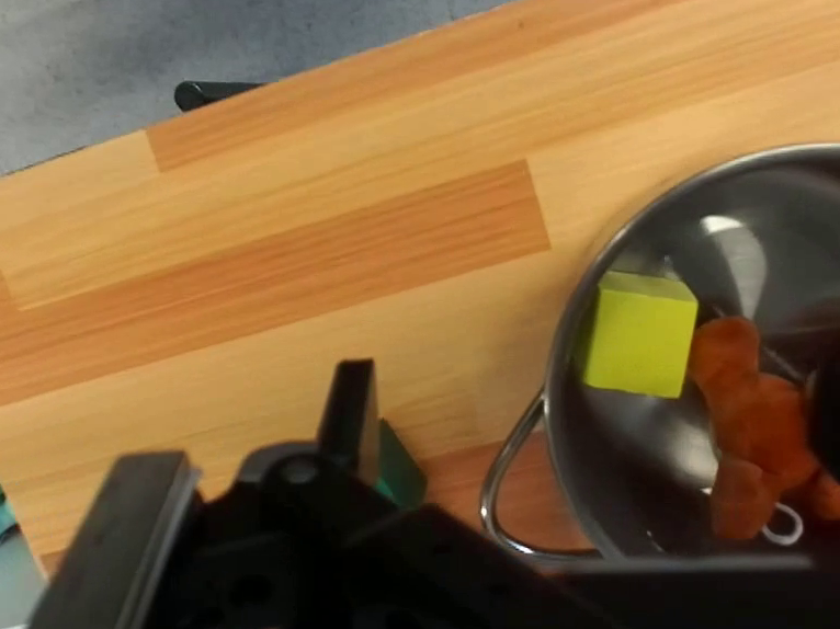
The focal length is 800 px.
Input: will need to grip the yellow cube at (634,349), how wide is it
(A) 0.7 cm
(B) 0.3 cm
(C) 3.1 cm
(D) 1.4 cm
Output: (C)
